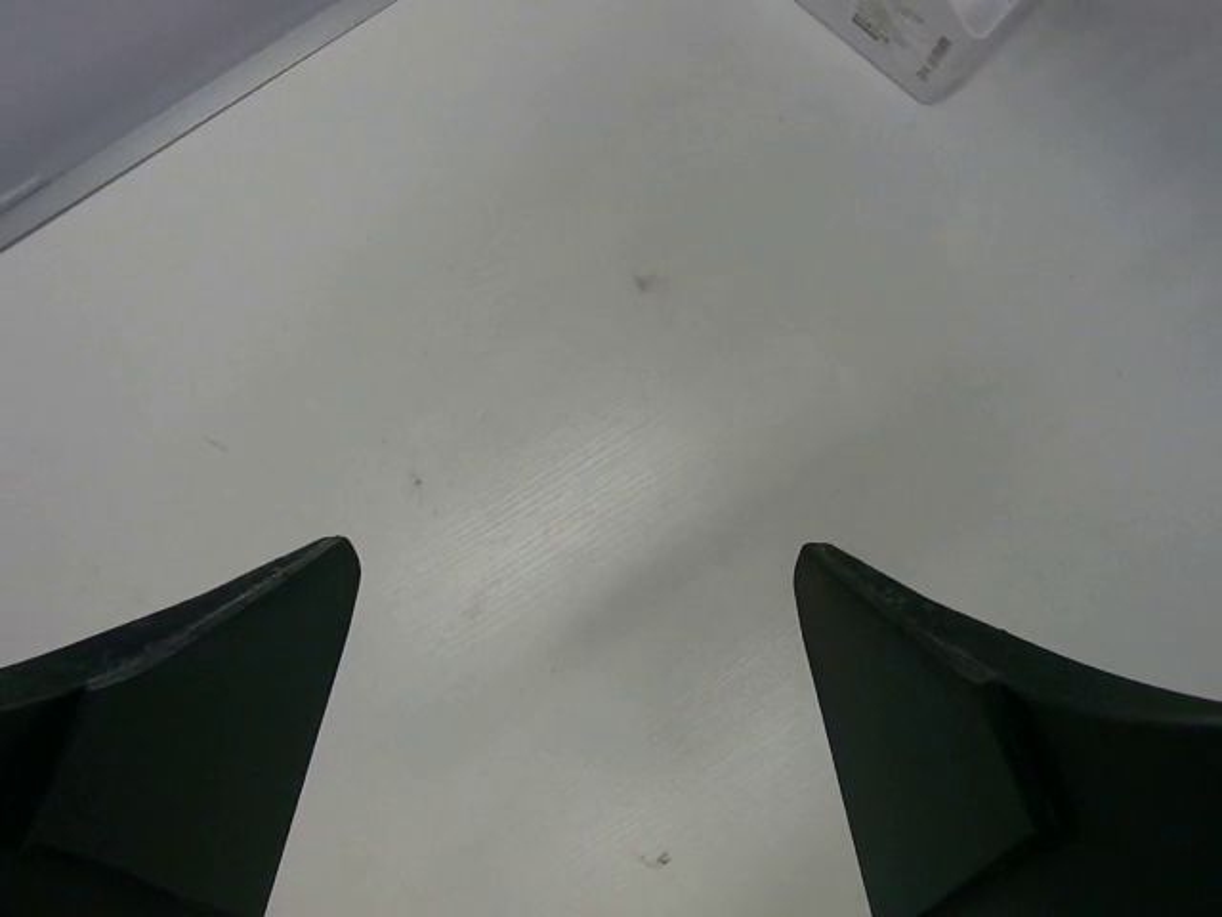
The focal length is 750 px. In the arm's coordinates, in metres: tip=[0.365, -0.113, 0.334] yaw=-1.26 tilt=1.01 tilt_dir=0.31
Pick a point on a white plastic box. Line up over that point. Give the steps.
White plastic box: at (927, 42)
Going straight down, the gripper lands at: (594, 563)
Error right in the image ≈ 0.197 m
Error up in the image ≈ 0.311 m
Image right, in the arm's axes = (cos(yaw), sin(yaw)) = (cos(-1.26), sin(-1.26)) = (0.306, -0.952)
Image up, in the arm's axes = (-sin(yaw), cos(yaw)) = (0.952, 0.306)
Move = error right × image right + error up × image up = 0.197 × (0.306, -0.952) + 0.311 × (0.952, 0.306) = (0.356, -0.092) m
Target = tip + move = (0.365, -0.113) + (0.356, -0.092) = (0.721, -0.205) m
Length of the move = √(0.356² + (-0.092)²) = 0.368 m
Lined up to begin with (within 0.02 m)? 0.368 ≥ 0.02, so no
